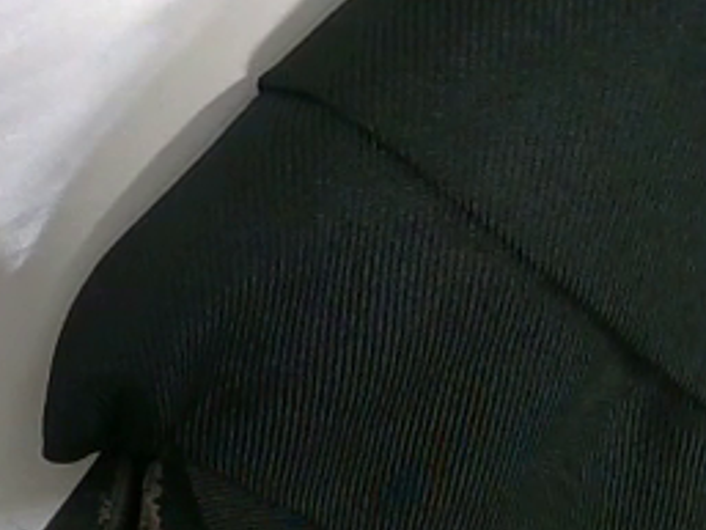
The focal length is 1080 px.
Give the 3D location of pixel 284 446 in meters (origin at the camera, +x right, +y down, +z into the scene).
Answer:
(-0.010, 0.025, 0.150)

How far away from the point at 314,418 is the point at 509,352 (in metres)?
0.03

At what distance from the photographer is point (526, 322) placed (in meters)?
0.16

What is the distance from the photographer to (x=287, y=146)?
0.14m

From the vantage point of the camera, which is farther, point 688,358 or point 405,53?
point 688,358

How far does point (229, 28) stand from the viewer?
0.13 meters

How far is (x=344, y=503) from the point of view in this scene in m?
0.16

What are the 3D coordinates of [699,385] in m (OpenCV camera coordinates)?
(0.057, 0.020, 0.189)

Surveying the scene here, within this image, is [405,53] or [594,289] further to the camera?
[594,289]

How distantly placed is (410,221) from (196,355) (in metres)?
0.03

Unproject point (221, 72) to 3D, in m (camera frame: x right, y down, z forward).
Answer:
(-0.017, -0.024, 0.135)

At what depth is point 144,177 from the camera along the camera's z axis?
13.4cm

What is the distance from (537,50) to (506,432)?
0.06m

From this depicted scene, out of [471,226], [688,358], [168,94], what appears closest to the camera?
[168,94]

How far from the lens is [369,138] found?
0.465ft

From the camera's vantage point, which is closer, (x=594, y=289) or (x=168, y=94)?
(x=168, y=94)

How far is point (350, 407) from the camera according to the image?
0.15 m

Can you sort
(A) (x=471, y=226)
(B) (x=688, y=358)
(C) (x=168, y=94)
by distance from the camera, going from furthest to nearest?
1. (B) (x=688, y=358)
2. (A) (x=471, y=226)
3. (C) (x=168, y=94)

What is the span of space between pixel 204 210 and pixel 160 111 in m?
0.01

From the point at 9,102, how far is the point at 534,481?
0.10 metres

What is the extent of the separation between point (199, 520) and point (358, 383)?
4.3 cm

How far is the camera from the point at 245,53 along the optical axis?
0.445ft

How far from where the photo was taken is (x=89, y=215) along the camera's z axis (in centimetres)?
13.2
